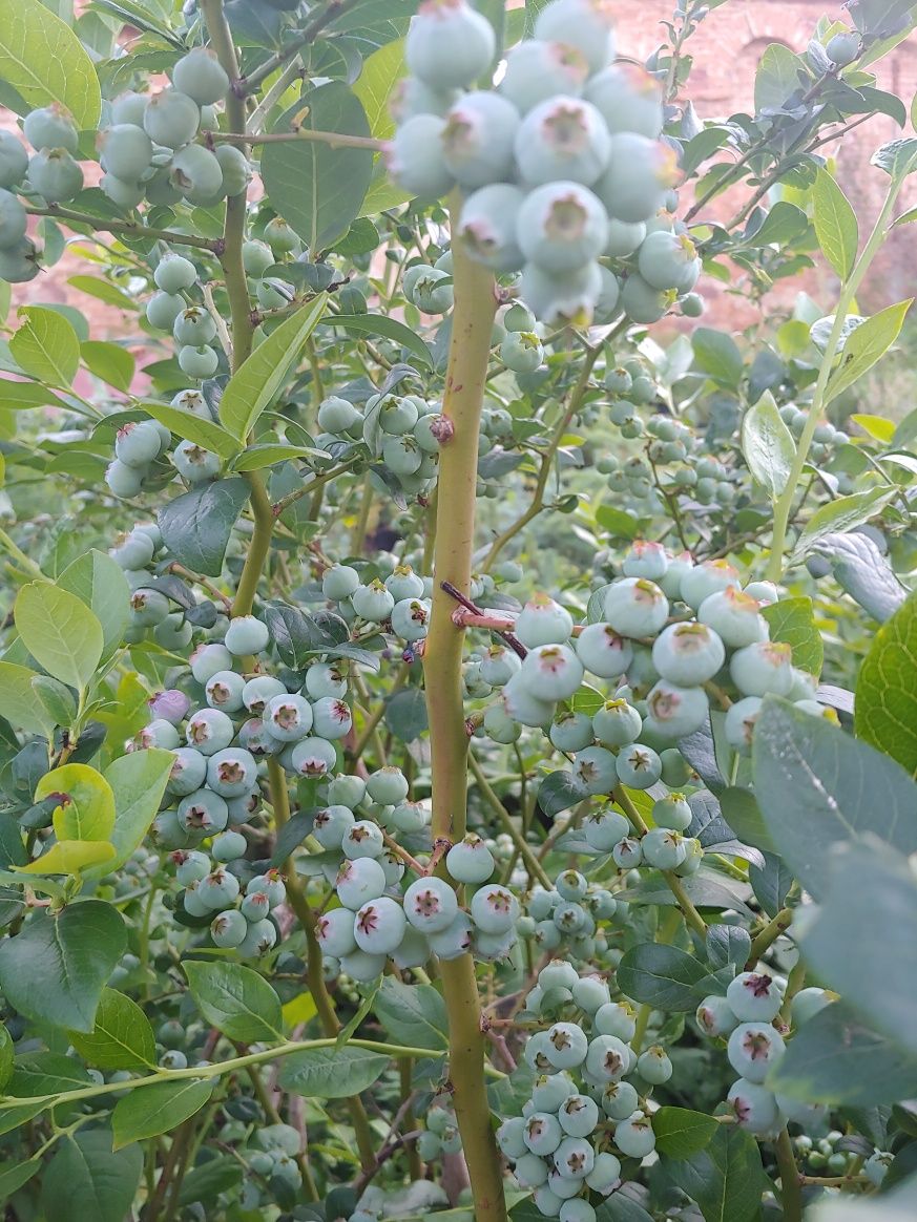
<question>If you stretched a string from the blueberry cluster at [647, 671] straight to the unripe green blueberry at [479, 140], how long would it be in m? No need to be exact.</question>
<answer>0.10</answer>
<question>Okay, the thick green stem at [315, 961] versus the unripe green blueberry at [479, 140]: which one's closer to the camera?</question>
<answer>unripe green blueberry</answer>
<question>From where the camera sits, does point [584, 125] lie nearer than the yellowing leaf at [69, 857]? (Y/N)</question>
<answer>Y.</answer>
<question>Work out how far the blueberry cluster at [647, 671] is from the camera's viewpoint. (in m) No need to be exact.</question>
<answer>0.26</answer>
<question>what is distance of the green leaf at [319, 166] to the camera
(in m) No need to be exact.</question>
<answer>0.34</answer>
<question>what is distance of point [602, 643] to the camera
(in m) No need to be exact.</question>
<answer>0.26</answer>
